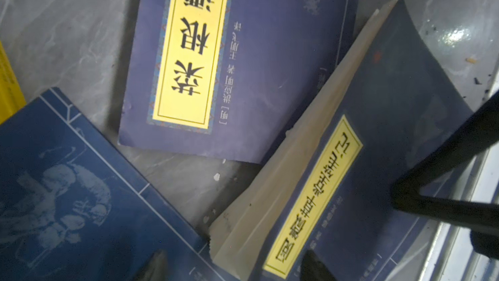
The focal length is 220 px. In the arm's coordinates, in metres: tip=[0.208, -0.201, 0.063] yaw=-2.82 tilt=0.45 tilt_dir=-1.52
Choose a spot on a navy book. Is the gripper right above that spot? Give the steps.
Navy book: at (379, 126)
Spot straight below the gripper: (225, 227)
Gap right in the picture ≈ 0.101 m
Gap up in the picture ≈ 0.054 m
Picture right, in the arm's axes = (cos(yaw), sin(yaw)) = (cos(-2.82), sin(-2.82)) = (-0.949, -0.316)
Picture up, in the arm's axes = (-sin(yaw), cos(yaw)) = (0.316, -0.949)
Move = gap right × picture right + gap up × picture up = 0.101 × (-0.949, -0.316) + 0.054 × (0.316, -0.949) = (-0.079, -0.083) m
New position = tip + move = (0.208, -0.201) + (-0.079, -0.083) = (0.129, -0.284) m
Length of the move = √((-0.079)² + (-0.083)²) = 0.115 m
Lined up (within 0.02 m)? 0.115 ≥ 0.02, so no
